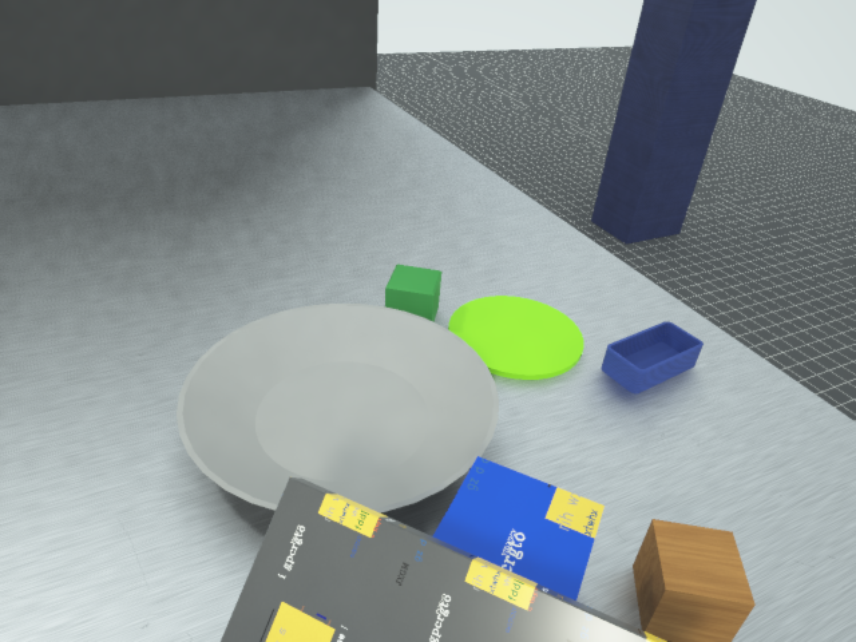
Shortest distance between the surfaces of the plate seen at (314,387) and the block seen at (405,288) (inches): 0.4 inches
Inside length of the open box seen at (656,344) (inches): 2.4 inches
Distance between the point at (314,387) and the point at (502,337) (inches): 5.3 inches
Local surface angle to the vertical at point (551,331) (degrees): 90°
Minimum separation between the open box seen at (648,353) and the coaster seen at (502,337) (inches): 0.6 inches
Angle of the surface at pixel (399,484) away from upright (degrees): 59°
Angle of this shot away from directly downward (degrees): 56°
